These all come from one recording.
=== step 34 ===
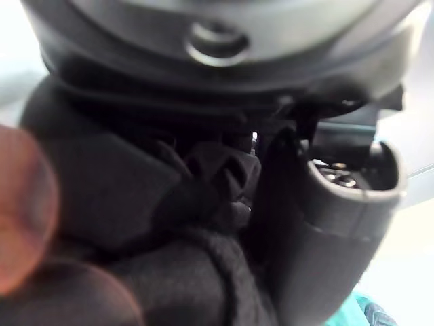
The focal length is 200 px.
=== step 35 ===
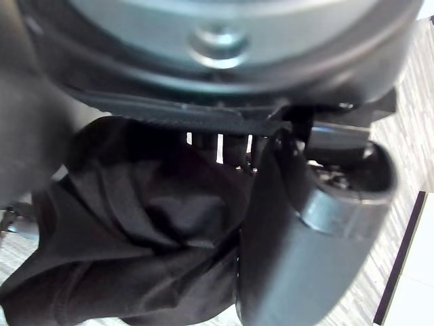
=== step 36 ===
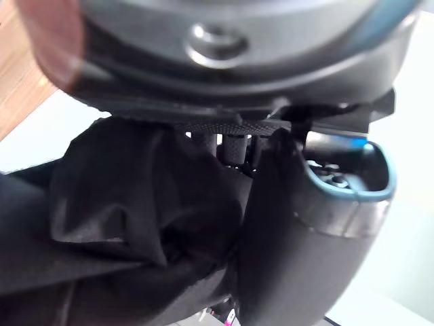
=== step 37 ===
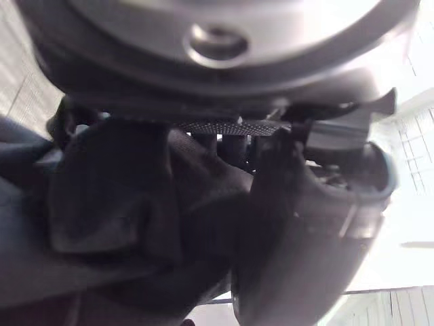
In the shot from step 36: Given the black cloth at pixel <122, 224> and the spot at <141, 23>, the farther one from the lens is the black cloth at pixel <122, 224>.
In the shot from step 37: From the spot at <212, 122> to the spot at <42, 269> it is 0.07 m.
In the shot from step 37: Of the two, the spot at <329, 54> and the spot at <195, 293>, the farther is the spot at <195, 293>.
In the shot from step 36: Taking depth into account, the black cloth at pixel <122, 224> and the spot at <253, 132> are 0.06 m apart.
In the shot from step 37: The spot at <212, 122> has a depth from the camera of 0.07 m.
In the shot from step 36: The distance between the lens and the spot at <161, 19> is 0.04 m.
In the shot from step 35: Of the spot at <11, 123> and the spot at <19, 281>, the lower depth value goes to the spot at <19, 281>.
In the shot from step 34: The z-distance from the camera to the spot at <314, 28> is 0.04 m.
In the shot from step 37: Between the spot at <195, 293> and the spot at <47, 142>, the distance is 0.10 m.
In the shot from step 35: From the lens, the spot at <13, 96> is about 0.09 m away.
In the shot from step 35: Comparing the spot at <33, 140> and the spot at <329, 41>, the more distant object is the spot at <33, 140>.
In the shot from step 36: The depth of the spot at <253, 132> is 0.08 m.
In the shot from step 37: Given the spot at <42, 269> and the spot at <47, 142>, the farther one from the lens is the spot at <47, 142>.
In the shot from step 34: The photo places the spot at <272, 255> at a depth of 0.07 m.
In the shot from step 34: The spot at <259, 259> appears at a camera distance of 0.07 m.
